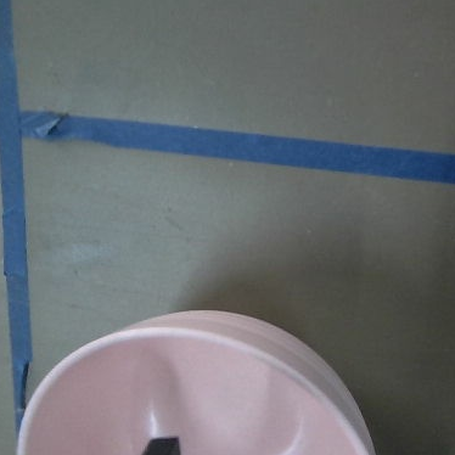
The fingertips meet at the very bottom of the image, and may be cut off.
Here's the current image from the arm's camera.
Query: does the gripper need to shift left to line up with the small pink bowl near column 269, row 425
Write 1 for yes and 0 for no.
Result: 1
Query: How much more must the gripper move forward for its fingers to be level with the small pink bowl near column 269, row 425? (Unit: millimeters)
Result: 57
